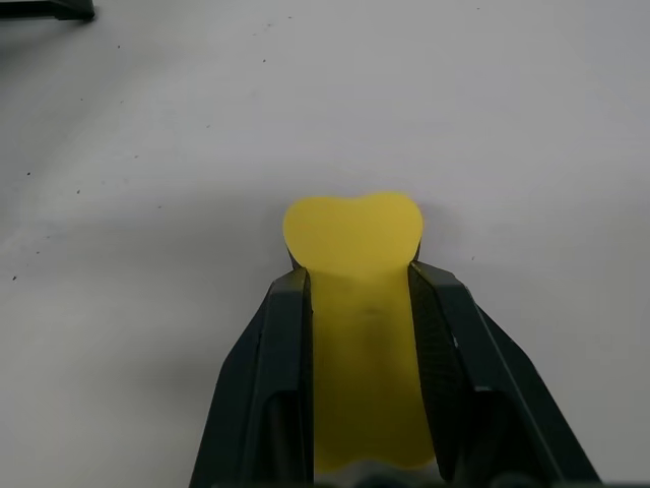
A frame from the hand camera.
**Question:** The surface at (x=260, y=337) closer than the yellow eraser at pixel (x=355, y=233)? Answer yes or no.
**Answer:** Yes

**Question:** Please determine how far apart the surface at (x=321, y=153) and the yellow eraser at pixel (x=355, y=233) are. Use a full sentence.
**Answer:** The segment joining the surface at (x=321, y=153) and the yellow eraser at pixel (x=355, y=233) has a length of 4.5 centimetres.

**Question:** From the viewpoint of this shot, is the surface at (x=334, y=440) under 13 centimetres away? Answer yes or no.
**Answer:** Yes

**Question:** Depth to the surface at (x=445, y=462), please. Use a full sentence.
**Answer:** The estimated depth of the surface at (x=445, y=462) from the camera is 6.9 centimetres.

